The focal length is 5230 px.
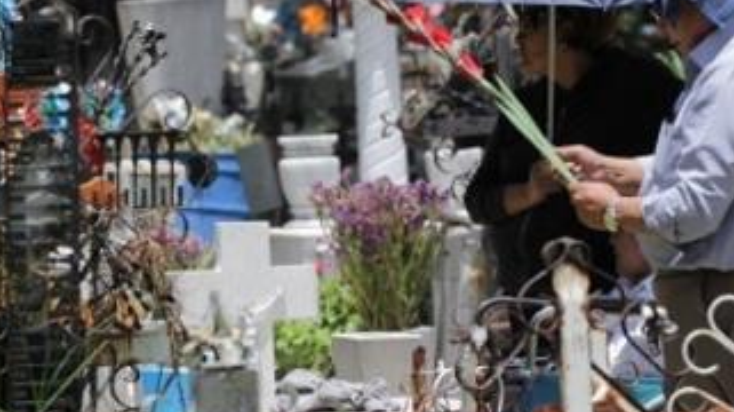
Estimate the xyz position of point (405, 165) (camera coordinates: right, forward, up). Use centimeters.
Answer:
(17, 2300, 18)

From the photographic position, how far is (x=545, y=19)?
14715 millimetres

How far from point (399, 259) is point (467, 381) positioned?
795 centimetres

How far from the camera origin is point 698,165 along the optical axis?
1211cm

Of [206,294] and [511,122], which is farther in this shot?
[206,294]

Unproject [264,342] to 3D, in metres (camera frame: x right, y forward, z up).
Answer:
(-0.29, 14.92, -0.39)

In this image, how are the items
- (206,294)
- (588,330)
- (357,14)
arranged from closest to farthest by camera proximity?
(588,330) → (206,294) → (357,14)

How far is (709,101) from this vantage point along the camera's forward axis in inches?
482

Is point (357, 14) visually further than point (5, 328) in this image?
Yes

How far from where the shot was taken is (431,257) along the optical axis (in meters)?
19.9

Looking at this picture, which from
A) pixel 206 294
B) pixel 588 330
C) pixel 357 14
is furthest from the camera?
pixel 357 14

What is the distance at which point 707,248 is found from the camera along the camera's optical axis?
488 inches

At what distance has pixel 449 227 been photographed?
1969cm

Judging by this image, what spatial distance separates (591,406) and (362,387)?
4.31 metres

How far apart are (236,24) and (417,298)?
3042cm

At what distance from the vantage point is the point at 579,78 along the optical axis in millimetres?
14522

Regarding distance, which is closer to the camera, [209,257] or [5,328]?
[5,328]

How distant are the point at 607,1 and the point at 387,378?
3.45m

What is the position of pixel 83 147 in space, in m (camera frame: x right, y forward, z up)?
(-0.73, 13.53, 0.15)

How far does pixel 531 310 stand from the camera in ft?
41.1

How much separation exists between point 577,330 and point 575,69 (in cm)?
463

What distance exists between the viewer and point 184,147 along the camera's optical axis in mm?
27269

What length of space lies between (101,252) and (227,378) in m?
3.21
